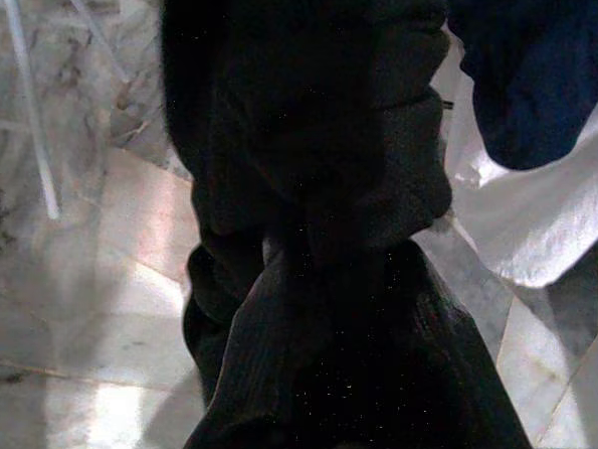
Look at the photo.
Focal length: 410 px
Operator: Which one is more distant from the lens: the surface at (590, 345) or the surface at (309, 270)?
Robot: the surface at (590, 345)
Operator: What's the camera depth reading for the surface at (181, 239) (inches)? Roughly is fine.
Robot: 32 inches
Operator: Report the depth value at the surface at (449, 266). [inches] Roughly is fine.
Robot: 32 inches
Operator: Depth to the surface at (56, 388), please. [inches] Roughly is fine.
Robot: 27 inches
Operator: is the surface at (48, 169) nearer to camera compared to the surface at (406, 164)
Robot: no
Operator: Can you measure the surface at (406, 164) to the surface at (181, 239) (inches)? Roughly is fine.
Robot: 31 inches
